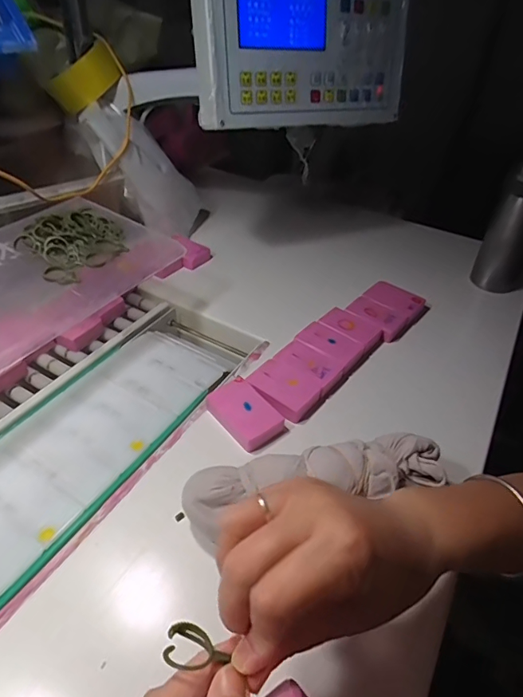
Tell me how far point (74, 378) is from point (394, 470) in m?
0.326

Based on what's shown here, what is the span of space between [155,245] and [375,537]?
15.25 inches

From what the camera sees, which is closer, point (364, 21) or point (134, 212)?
point (364, 21)

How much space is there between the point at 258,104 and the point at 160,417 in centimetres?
35.3

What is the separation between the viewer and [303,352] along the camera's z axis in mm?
495

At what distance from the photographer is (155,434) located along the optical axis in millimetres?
409

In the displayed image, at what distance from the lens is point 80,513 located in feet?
1.153

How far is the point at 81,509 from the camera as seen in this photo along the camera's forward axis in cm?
35.4

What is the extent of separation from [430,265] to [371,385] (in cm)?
39.4

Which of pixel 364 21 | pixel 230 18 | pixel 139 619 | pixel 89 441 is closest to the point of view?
pixel 89 441

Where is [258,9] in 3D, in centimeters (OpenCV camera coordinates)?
(-0.3, -34.3, 45.1)

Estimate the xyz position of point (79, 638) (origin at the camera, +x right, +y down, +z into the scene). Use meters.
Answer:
(-0.281, 0.447, 0.688)

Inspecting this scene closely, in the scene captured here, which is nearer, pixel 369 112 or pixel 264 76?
pixel 264 76

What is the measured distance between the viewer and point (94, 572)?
73.0cm

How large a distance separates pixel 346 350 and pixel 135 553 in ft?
1.757

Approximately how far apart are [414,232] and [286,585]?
777mm

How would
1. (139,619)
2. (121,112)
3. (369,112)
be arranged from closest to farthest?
(369,112) < (121,112) < (139,619)

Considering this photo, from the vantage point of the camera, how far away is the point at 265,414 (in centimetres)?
42.4

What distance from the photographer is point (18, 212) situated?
520 millimetres

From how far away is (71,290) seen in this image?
413 millimetres

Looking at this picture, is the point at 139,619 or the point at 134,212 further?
the point at 139,619

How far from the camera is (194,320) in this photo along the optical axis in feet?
1.870

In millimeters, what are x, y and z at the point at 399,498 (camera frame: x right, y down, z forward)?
(81, 88, 262)
